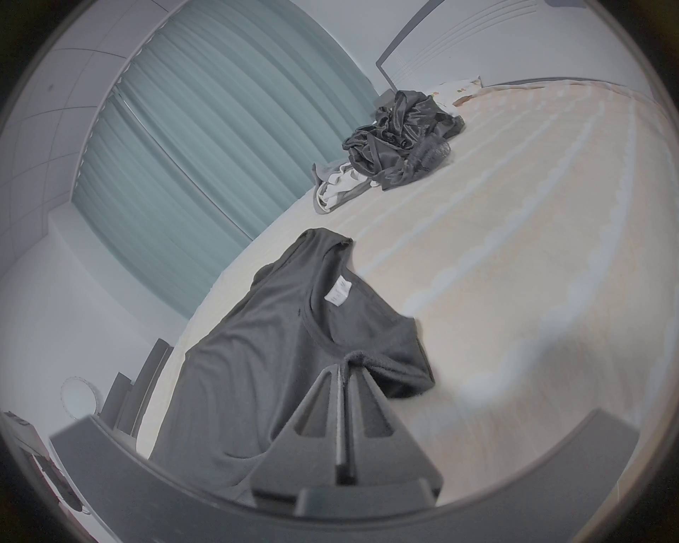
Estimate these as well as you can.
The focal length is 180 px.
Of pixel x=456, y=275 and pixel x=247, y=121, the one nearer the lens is pixel x=456, y=275.
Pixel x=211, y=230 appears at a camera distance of 153.8 centimetres.
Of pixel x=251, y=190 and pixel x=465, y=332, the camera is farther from pixel x=251, y=190.
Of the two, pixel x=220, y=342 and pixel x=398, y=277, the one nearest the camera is pixel x=398, y=277.
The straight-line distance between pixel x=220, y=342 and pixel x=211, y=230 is 165.5 centimetres.
